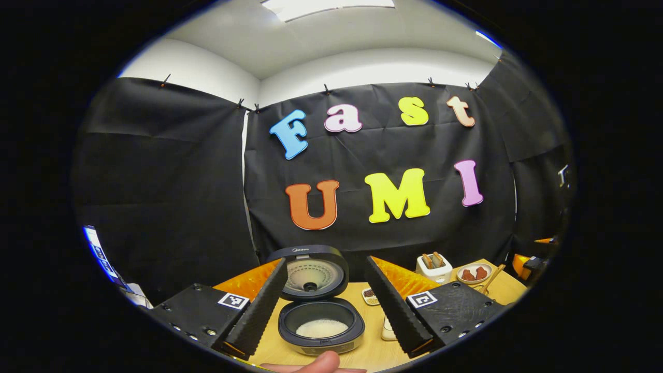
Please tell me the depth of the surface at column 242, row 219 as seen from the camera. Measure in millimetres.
approximately 873 millimetres

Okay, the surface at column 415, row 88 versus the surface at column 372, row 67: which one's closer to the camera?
the surface at column 415, row 88

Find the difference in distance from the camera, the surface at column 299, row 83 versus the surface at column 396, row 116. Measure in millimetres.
approximately 499 millimetres

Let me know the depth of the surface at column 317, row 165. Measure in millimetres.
approximately 915 millimetres

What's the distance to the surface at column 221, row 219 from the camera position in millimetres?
approximately 742 millimetres

